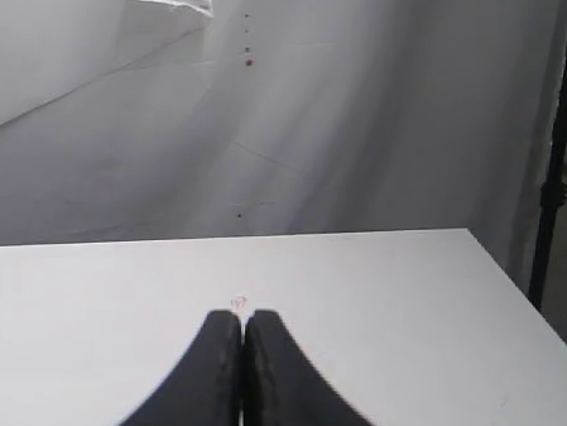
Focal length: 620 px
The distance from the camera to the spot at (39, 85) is 881 millimetres.
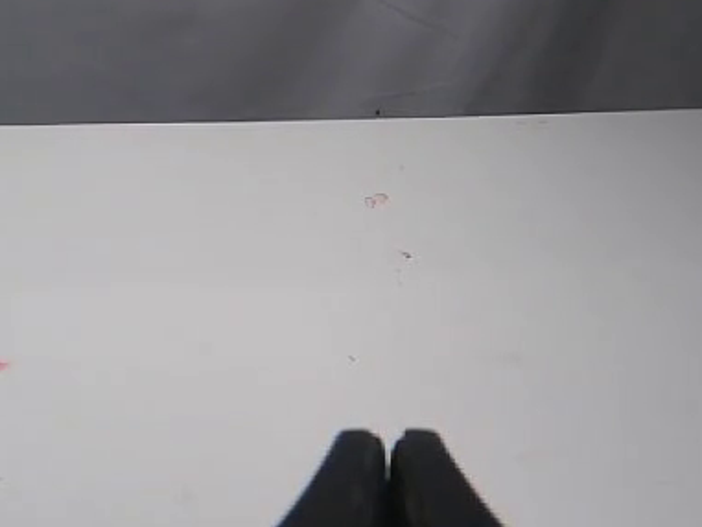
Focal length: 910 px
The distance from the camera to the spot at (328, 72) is 969 millimetres.
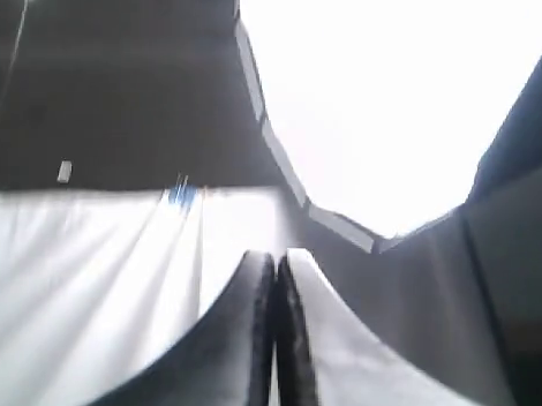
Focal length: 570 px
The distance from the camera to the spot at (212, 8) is 1690 millimetres.
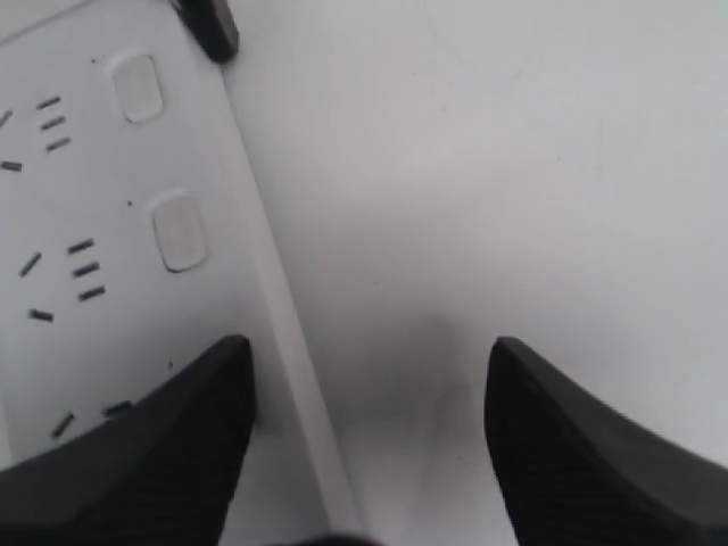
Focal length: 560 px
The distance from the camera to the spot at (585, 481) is 74 millimetres.
